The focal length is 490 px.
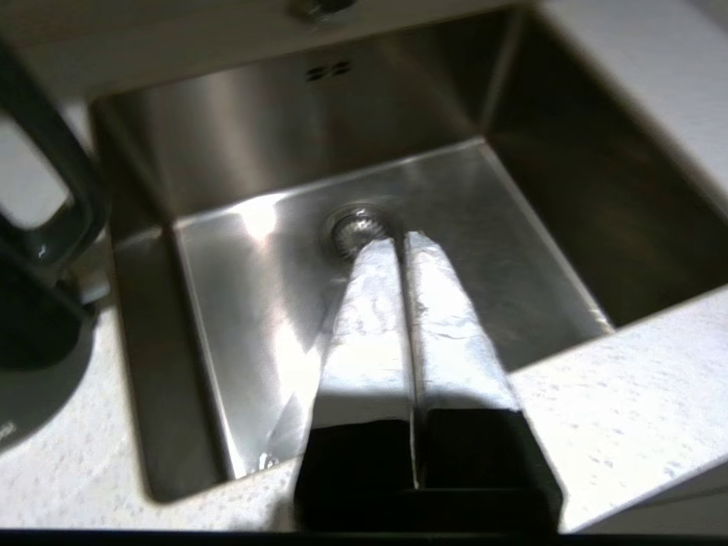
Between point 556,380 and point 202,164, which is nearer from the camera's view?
point 556,380

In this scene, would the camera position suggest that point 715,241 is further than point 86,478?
Yes

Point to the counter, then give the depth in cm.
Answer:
(664, 365), 33.7 cm

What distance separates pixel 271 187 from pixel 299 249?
0.306ft

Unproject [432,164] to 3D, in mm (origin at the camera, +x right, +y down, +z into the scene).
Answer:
(97, -153, 701)

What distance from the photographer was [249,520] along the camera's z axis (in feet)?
0.915

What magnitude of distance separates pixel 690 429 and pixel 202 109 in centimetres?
50.8

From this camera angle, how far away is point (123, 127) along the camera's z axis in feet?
1.616

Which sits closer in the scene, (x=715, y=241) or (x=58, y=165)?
(x=58, y=165)

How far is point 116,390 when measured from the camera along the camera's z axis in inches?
12.41

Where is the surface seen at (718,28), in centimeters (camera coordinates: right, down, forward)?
(37.9, -26.1, 53.2)

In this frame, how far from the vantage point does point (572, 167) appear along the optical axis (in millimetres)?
575

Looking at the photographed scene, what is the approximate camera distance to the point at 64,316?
0.292 m

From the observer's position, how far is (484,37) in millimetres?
583

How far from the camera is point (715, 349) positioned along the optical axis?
344 millimetres

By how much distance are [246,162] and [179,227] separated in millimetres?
121

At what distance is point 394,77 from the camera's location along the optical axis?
58.1 centimetres

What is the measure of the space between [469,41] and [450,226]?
223 mm
